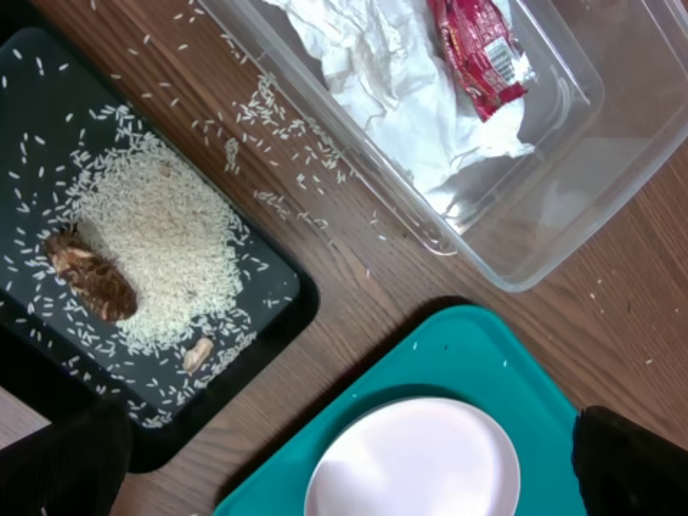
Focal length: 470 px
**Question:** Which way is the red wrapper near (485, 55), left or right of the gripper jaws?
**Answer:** right

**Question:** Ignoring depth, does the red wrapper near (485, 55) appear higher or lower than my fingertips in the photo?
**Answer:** Higher.

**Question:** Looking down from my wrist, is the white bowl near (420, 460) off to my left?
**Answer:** No.

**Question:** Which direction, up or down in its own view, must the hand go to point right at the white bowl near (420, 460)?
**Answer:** down

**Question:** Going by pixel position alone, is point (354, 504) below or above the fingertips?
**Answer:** Below.

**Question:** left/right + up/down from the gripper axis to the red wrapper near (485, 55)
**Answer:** 87 mm right / 59 mm up.

